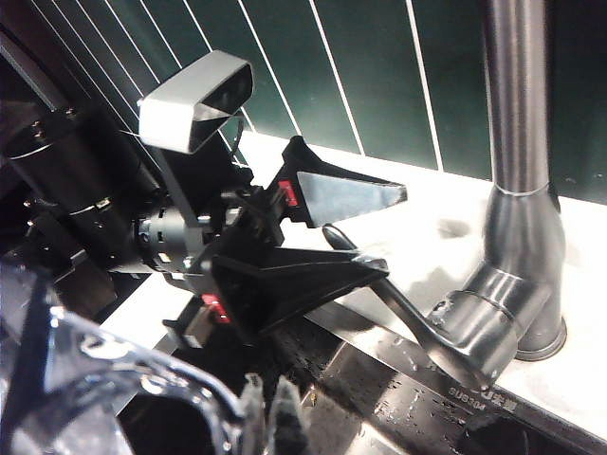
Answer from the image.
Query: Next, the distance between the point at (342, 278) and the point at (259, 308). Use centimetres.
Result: 5.1 centimetres
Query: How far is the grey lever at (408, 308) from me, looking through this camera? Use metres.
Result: 0.217 metres
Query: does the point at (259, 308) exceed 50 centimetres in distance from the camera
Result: no
